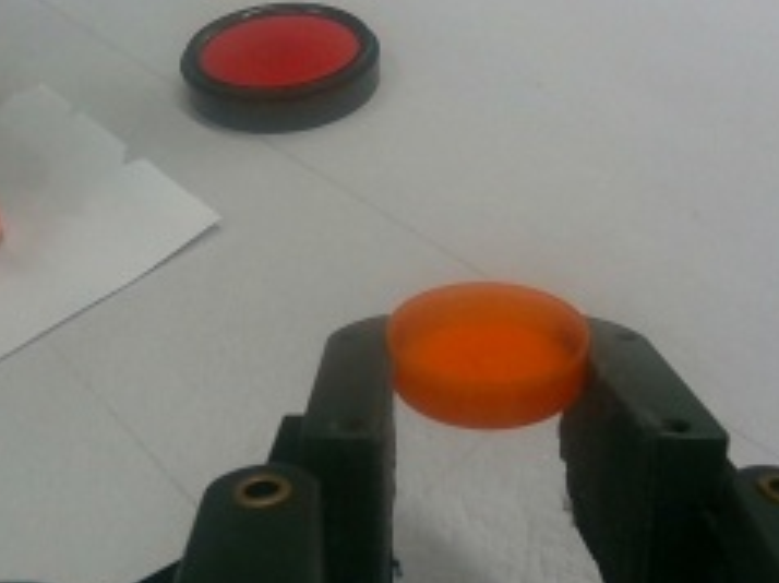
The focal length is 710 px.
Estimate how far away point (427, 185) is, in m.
0.215
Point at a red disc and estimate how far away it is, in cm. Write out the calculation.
Position in the image: (273, 50)
Edge pixels: (204, 50), (358, 50)
Apparent size = 358 - 204 = 154 px
Real size ≈ 5.5 cm
Distance from the camera = focal length × real size / apparent size = 710 × 5.5 / 154 = 25.4 cm
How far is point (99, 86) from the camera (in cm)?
25.7
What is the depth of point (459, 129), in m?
0.235
